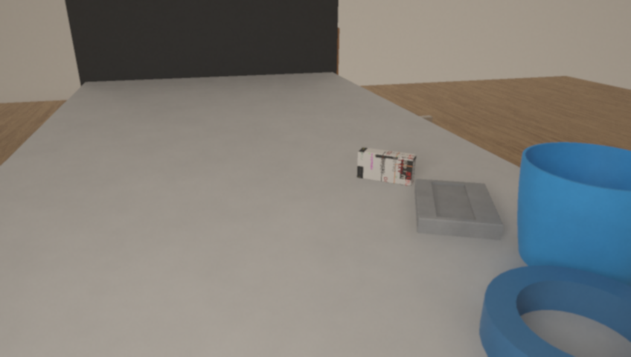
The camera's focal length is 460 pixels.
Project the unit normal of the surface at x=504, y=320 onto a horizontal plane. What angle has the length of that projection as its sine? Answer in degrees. 0
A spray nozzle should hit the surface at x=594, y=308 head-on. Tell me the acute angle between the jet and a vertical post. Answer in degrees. 90
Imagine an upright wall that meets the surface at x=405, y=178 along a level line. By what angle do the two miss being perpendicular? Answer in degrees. 90
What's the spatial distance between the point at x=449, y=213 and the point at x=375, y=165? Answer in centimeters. 12
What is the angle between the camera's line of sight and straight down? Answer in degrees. 68
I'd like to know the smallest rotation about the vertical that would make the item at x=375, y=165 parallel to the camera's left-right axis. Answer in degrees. 23
